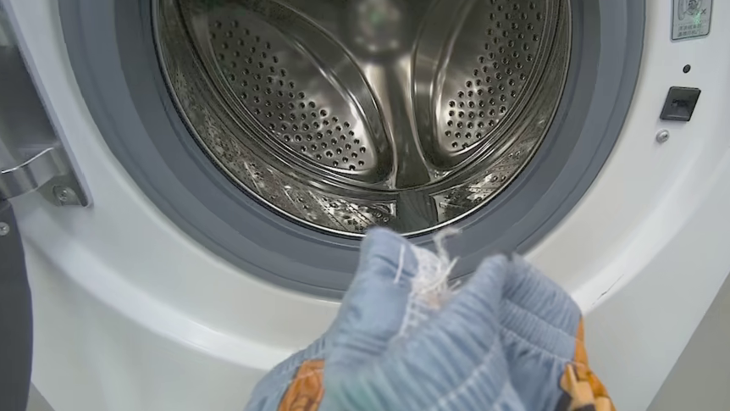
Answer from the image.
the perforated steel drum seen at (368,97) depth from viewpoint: 57.6 cm.
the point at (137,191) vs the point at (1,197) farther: The point at (137,191).
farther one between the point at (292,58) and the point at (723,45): The point at (292,58).
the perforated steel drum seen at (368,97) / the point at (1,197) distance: 41.3 cm.
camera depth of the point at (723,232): 26.1 cm.
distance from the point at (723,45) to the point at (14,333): 43.2 cm.
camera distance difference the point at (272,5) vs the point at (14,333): 28.5 cm.
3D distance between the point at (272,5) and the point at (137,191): 34.1 cm.
